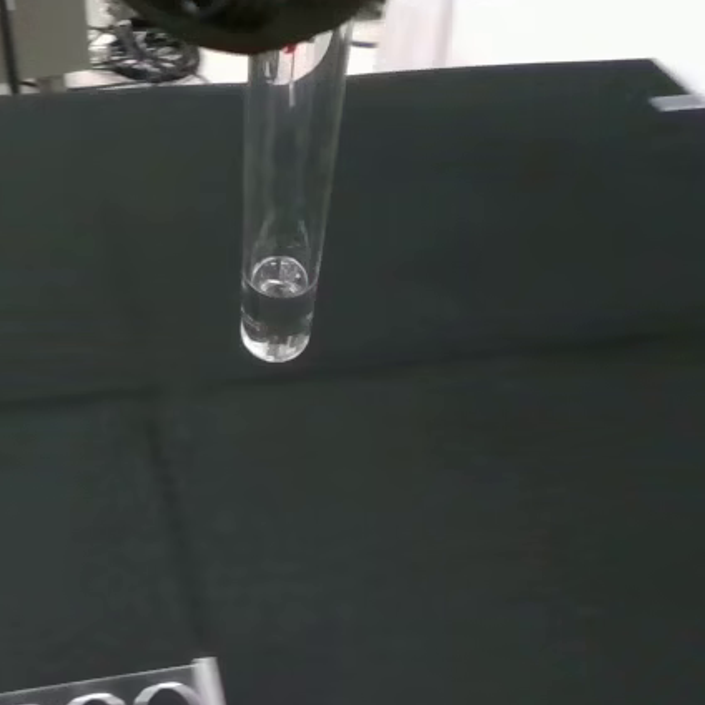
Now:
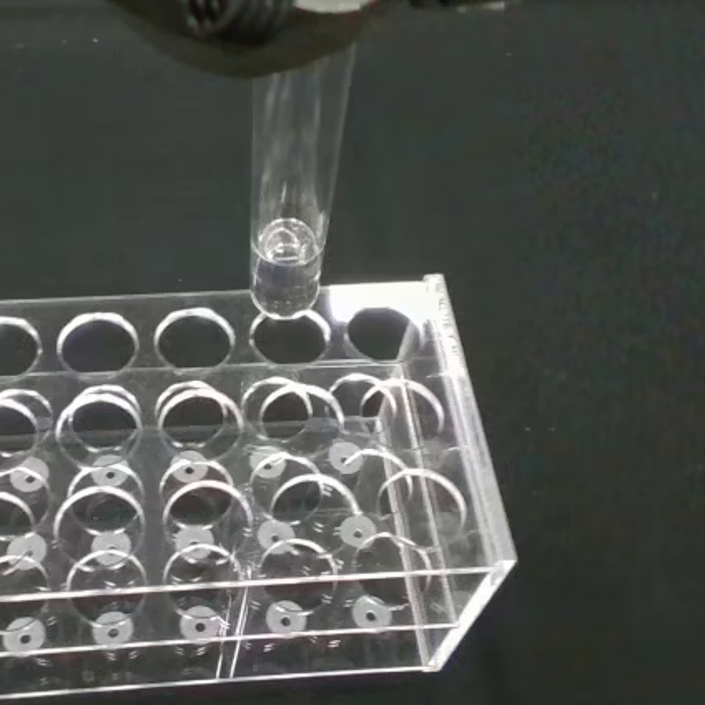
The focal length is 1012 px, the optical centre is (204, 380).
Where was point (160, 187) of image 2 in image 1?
[17, 559]
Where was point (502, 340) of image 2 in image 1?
[296, 674]
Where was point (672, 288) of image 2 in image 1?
[428, 617]
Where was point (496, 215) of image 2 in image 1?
[289, 562]
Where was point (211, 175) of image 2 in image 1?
[60, 545]
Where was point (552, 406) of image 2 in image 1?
out of view
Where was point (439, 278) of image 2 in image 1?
[213, 661]
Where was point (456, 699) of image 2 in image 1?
out of view
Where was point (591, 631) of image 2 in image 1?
out of view
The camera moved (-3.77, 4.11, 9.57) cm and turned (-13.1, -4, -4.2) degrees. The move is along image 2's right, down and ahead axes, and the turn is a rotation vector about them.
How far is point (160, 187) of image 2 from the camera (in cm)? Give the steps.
In image 1: (17, 559)
Lens distortion: small
Without the rotation = (17, 559) rotated by (13.1, 4, 4.2) degrees = (87, 314)
Disparity in y = 314 − 187 = 127 px
Pixels from centre = 314 − 380 = -66 px
Depth = (focal length × move down − pixels from centre × move ahead) ÷ disparity = (1012 × 4.11 − (-66) × 9.57) ÷ 127 = (4159.32 − (-631.62)) ÷ 127 = 4790.94 ÷ 127 = 37.7 cm
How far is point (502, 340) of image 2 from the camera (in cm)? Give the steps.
In image 1: (296, 674)
Lens distortion: small
Without the rotation = (296, 674) rotated by (13.1, 4, 4.2) degrees = (350, 444)
Disparity in x = 350 − 502 = -152 px
Pixels from centre = 350 − 204 = 146 px
Depth = (focal length × move right − pixels from centre × move ahead) ÷ disparity = (1012 × (-3.77) − 146 × 9.57) ÷ (-152) = (-3815.24 − 1397.22) ÷ (-152) = -5212.46 ÷ (-152) = 34.3 cm
